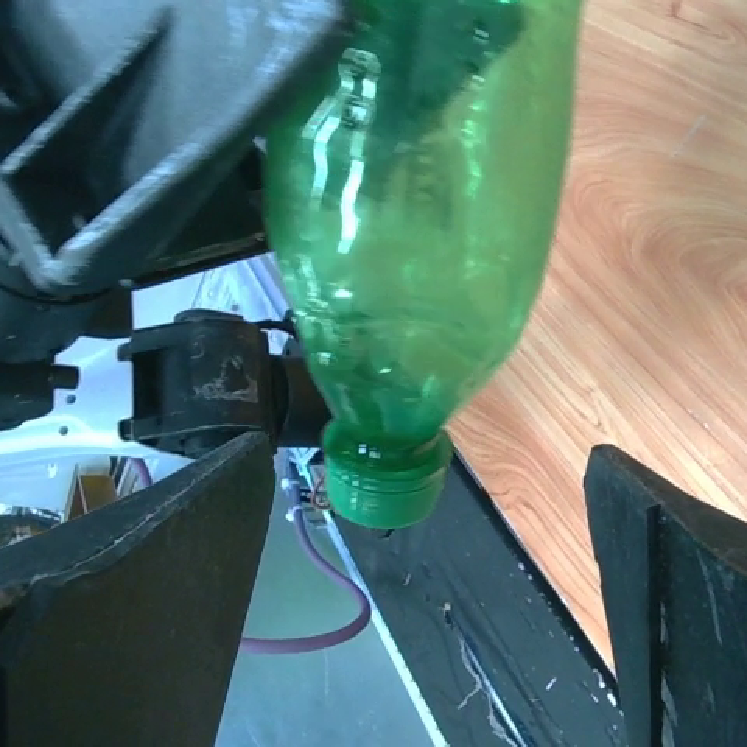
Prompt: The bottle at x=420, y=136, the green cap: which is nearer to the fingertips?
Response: The green cap

